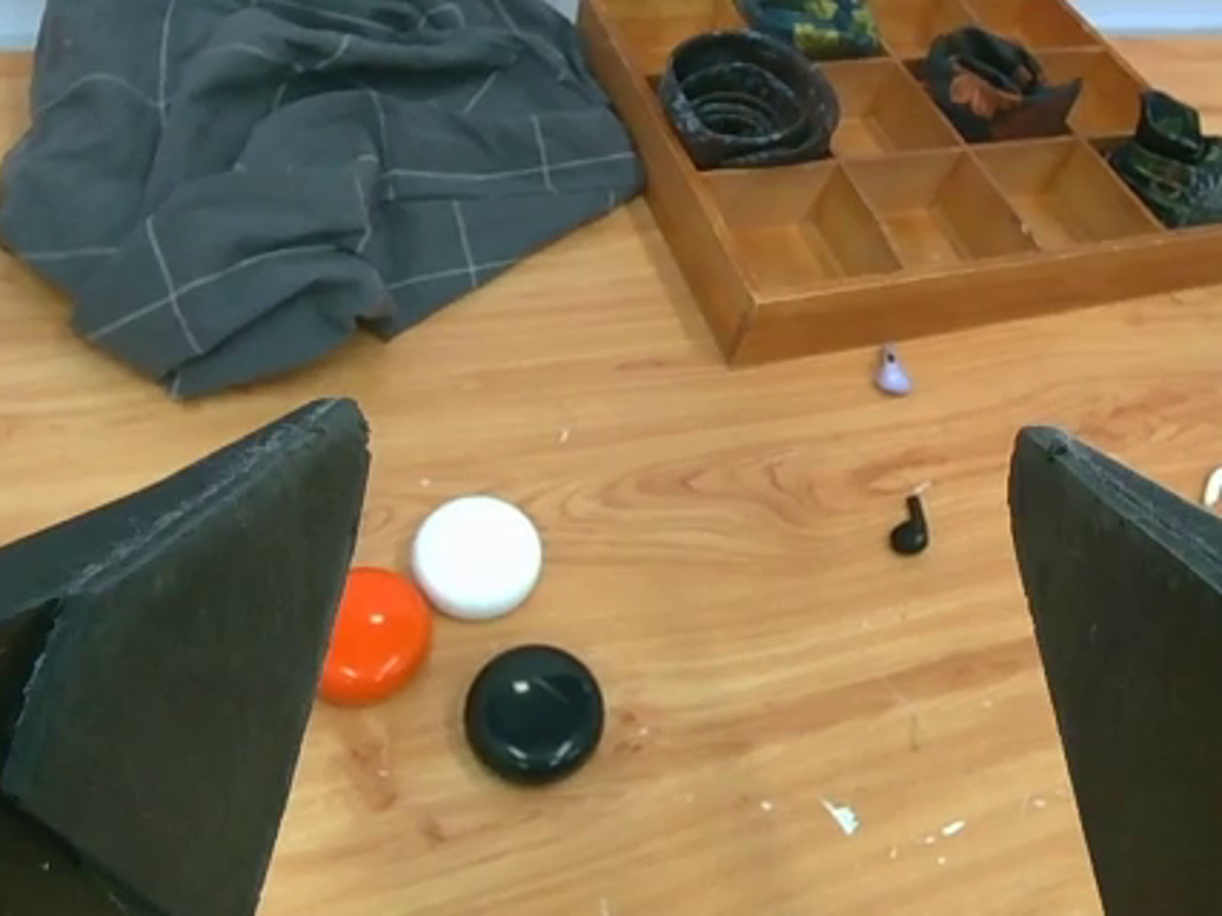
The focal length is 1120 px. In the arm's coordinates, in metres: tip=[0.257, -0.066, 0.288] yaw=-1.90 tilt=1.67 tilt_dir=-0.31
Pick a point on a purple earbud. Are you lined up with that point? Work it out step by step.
Purple earbud: pixel (894, 367)
Going straight down, the gripper lands: below the image
Error right in the image ≈ 0.150 m
Error up in the image ≈ 0.278 m
Image right, in the arm's axes = (cos(yaw), sin(yaw)) = (cos(-1.90), sin(-1.90)) = (-0.323, -0.946)
Image up, in the arm's axes = (-sin(yaw), cos(yaw)) = (0.946, -0.323)
Move = error right × image right + error up × image up = 0.150 × (-0.323, -0.946) + 0.278 × (0.946, -0.323) = (0.215, -0.232) m
Target = tip + move = (0.257, -0.066) + (0.215, -0.232) = (0.472, -0.298) m
Distance to move = √(0.215² + (-0.232)²) = 0.316 m
Lined up (within 0.02 m)? 0.316 ≥ 0.02, so no
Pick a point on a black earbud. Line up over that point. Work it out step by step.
Black earbud: pixel (911, 522)
Going straight down, the gripper lands: below the image
Error right in the image ≈ 0.151 m
Error up in the image ≈ 0.193 m
Image right, in the arm's axes = (cos(yaw), sin(yaw)) = (cos(-1.90), sin(-1.90)) = (-0.323, -0.946)
Image up, in the arm's axes = (-sin(yaw), cos(yaw)) = (0.946, -0.323)
Move = error right × image right + error up × image up = 0.151 × (-0.323, -0.946) + 0.193 × (0.946, -0.323) = (0.134, -0.205) m
Target = tip + move = (0.257, -0.066) + (0.134, -0.205) = (0.391, -0.271) m
Distance to move = √(0.134² + (-0.205)²) = 0.245 m
Already lined up (within 0.02 m)? 0.245 ≥ 0.02, so no
